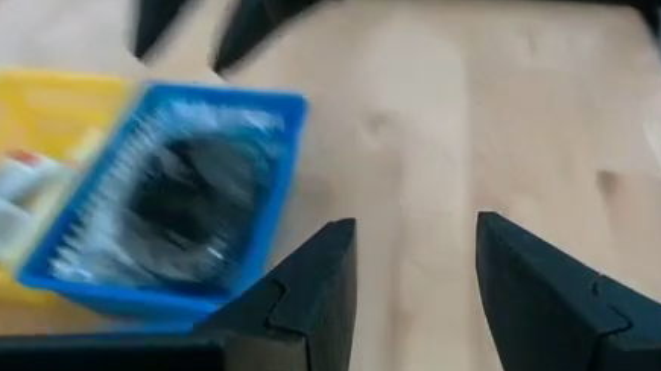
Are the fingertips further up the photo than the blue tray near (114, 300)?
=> Yes.
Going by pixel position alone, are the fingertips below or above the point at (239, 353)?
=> Above.
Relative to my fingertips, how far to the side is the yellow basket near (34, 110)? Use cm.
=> Left 25.2 centimetres.
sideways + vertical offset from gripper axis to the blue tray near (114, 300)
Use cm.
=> Left 12.6 centimetres and down 8.8 centimetres.
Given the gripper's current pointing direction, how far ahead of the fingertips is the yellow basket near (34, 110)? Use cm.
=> About 24.2 centimetres.
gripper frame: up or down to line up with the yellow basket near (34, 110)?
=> Down.
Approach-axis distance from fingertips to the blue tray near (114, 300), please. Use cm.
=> About 8.8 centimetres.
